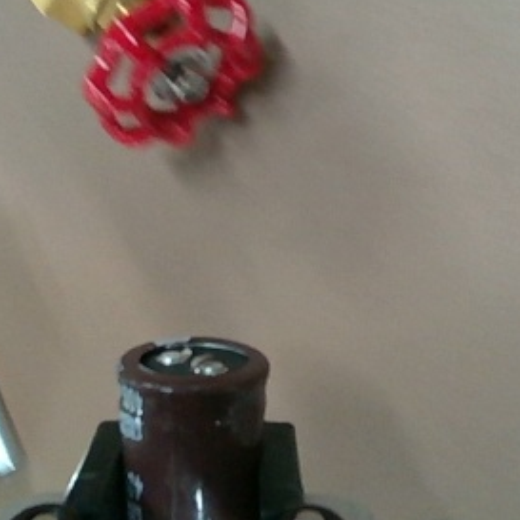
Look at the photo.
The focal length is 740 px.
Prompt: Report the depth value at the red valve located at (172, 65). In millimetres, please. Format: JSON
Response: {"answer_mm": 189}

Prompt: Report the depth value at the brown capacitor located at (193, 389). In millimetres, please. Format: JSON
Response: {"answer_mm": 134}

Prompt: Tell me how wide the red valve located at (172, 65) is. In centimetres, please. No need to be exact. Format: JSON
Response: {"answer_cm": 5}

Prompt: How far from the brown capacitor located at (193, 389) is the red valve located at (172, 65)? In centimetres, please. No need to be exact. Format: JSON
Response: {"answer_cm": 9}

